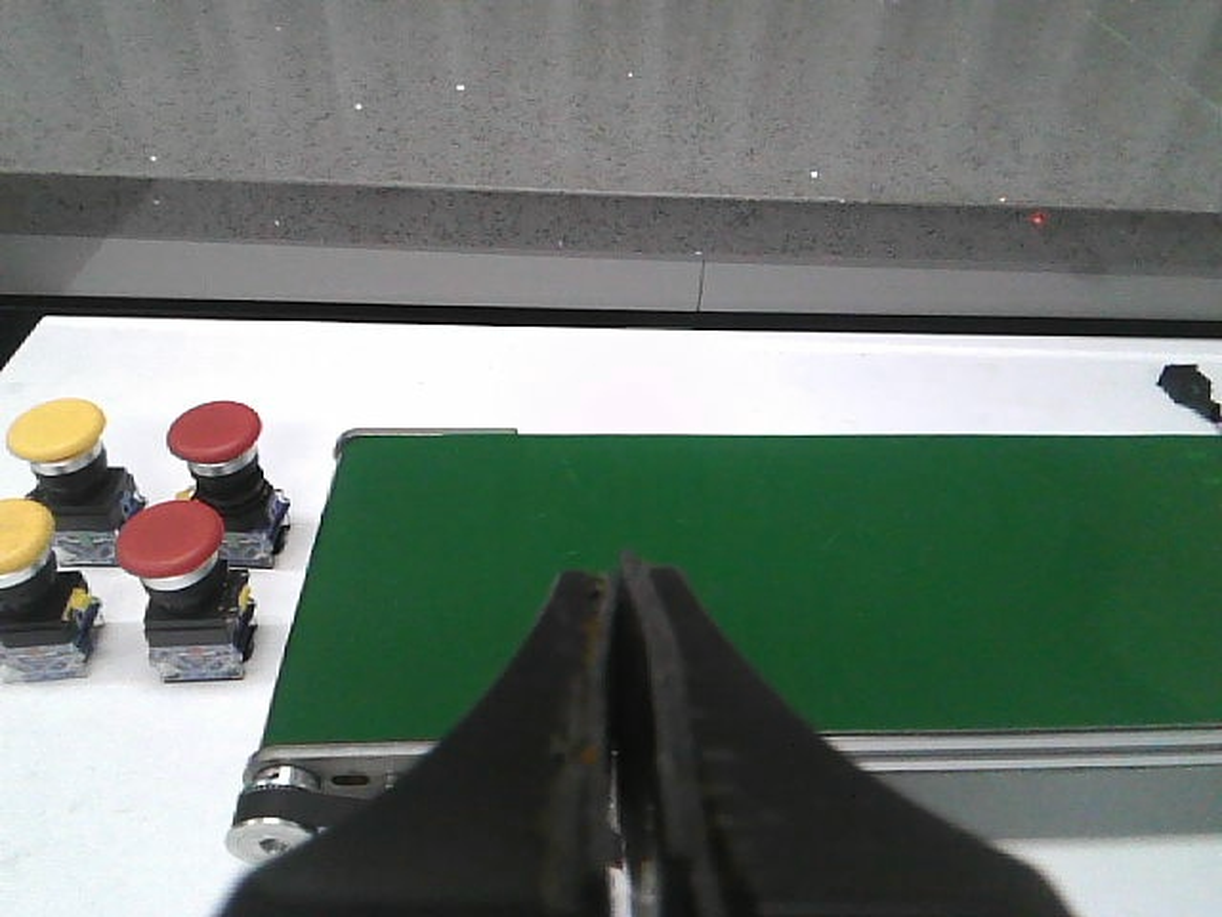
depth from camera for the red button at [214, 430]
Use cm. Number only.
40.3

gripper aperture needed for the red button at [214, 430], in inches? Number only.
1.4

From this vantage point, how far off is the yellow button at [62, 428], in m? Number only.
0.399

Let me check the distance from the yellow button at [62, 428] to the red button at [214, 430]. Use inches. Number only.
2.5

